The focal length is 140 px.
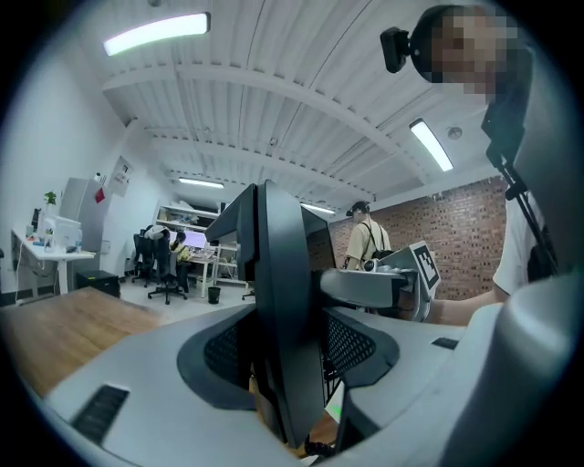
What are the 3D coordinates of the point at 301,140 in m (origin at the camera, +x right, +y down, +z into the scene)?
(0.178, -1.478, 2.004)

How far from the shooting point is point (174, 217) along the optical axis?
324.8cm

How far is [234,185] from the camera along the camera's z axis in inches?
148.36

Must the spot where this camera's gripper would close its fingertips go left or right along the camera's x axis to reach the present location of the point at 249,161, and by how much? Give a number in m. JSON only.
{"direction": "left", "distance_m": 0.796}

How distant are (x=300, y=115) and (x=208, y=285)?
141.39 inches

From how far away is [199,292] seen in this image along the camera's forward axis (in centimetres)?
234.0

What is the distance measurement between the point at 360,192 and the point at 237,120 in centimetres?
310.6

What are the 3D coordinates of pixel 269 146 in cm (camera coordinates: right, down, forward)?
(-37.1, -151.0, 219.9)

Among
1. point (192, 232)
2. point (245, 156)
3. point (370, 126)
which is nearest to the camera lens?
point (370, 126)

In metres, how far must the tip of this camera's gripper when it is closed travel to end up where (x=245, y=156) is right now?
2.800

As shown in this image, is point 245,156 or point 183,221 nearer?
point 245,156

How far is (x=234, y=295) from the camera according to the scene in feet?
8.654

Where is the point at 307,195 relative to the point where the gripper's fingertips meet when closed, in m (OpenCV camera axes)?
(0.490, -1.146, 3.982)

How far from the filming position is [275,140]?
2.039 m

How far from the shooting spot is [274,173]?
3085mm

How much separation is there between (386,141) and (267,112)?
1.701 metres

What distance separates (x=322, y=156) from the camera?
231.0cm

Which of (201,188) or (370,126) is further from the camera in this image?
(201,188)

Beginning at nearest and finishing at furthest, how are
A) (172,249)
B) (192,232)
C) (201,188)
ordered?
1. (172,249)
2. (192,232)
3. (201,188)

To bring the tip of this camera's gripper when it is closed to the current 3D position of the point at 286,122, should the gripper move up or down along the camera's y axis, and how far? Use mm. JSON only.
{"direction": "up", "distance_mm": 1615}

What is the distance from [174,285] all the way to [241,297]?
133.6 centimetres

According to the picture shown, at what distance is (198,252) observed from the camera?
2573mm

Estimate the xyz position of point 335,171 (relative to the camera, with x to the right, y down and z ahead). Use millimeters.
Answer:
(951, -1272, 2725)

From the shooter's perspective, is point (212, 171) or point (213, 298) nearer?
point (213, 298)

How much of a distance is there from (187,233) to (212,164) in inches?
66.53

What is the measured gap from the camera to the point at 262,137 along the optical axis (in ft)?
6.542

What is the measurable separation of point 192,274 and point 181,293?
1082mm
